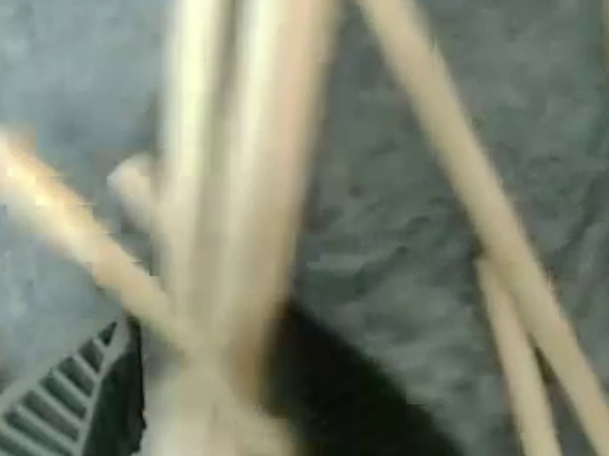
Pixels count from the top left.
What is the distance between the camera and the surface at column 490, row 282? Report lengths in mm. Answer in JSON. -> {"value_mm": 136}
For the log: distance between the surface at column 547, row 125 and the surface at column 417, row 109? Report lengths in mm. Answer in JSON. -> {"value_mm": 22}
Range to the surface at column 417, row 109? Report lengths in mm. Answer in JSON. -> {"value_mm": 126}
